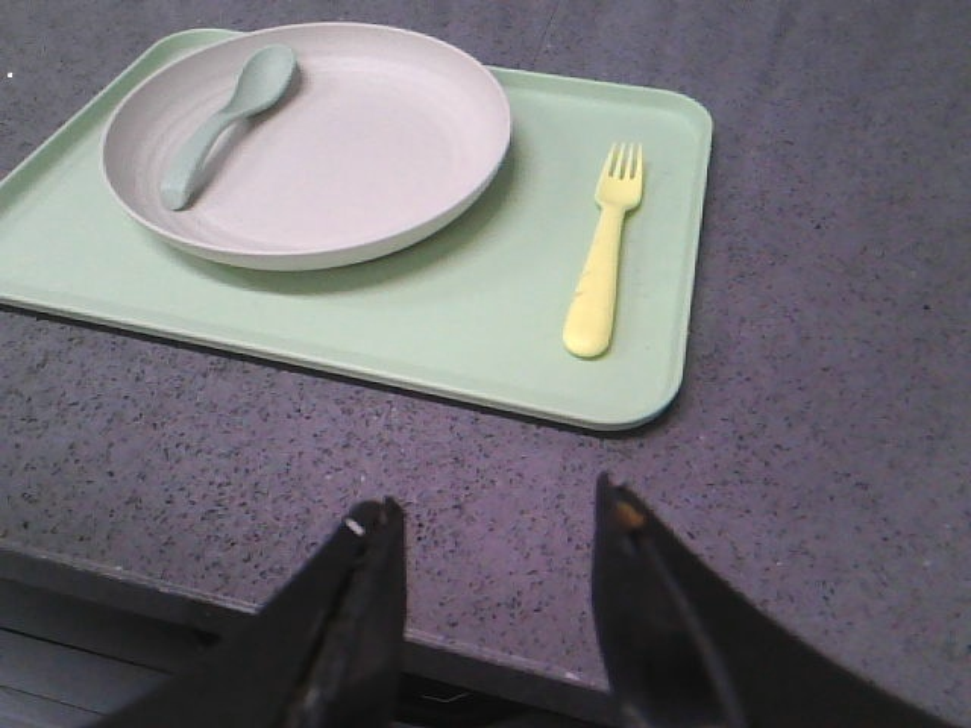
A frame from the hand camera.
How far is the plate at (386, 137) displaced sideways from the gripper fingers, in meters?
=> left: 0.063 m
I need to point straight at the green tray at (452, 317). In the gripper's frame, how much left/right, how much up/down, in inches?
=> left: 0.7 in, down: 1.7 in
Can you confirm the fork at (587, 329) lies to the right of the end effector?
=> yes
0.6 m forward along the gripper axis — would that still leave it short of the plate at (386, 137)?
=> no
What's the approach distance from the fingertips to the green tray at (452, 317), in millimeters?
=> 247 mm
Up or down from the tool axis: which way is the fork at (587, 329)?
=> down
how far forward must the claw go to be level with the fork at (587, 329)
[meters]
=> 0.230 m
